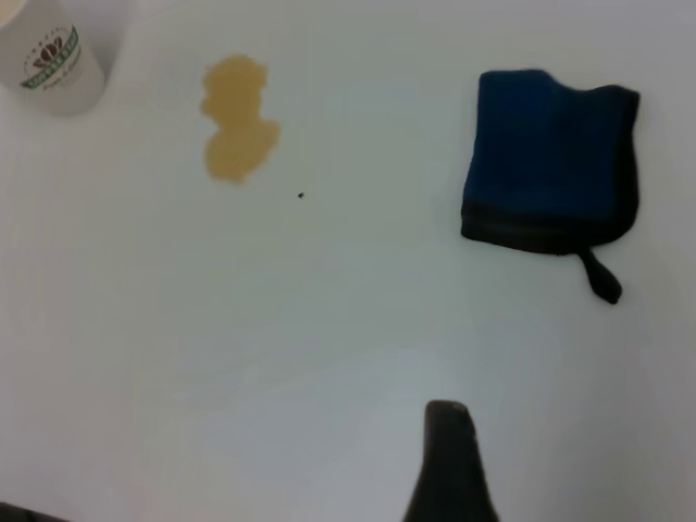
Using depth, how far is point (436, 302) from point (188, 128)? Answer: 230 mm
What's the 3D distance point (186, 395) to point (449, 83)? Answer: 287 mm
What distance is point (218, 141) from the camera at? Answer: 494 mm
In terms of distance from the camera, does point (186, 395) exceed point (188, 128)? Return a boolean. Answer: false
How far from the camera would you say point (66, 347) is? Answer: 457 mm
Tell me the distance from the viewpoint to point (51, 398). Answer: 447 mm
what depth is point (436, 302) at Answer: 430 mm
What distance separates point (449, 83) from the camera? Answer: 484 mm
